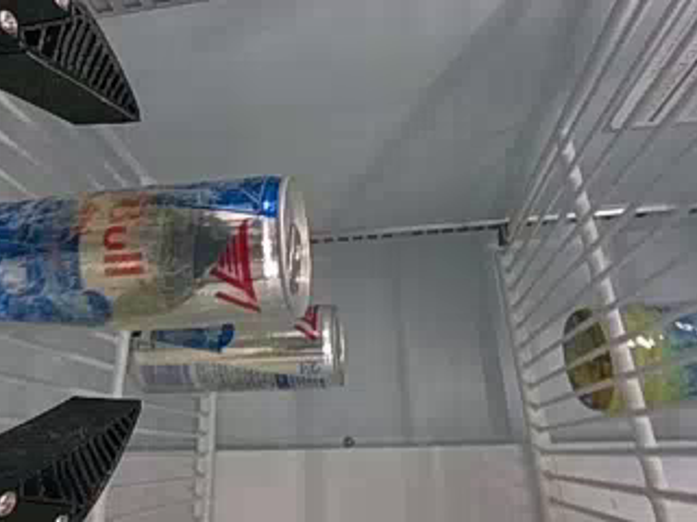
which is deeper the back can at (247,357) or the spot at (16,112) the back can at (247,357)
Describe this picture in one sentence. A robot gripper's black fingers are near a blue and silver drink can, with another can behind it and a bottle-like item behind white wire racks, in what looks like the inside of a fridge.
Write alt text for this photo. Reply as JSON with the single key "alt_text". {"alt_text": "Blue and silver drink cans beside white wire racks, with black gripper fingers at the left edge"}
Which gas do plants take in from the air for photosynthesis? Carbon dioxide
